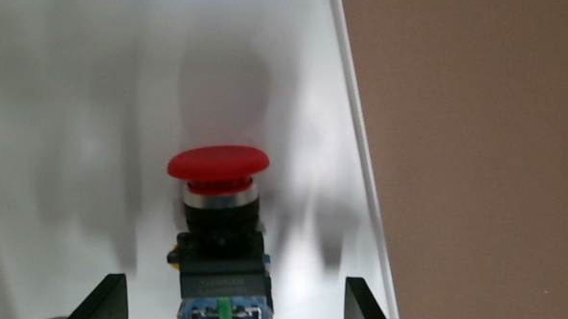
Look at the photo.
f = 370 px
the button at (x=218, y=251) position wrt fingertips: 0.007 metres left, 0.024 metres up and 0.019 metres back
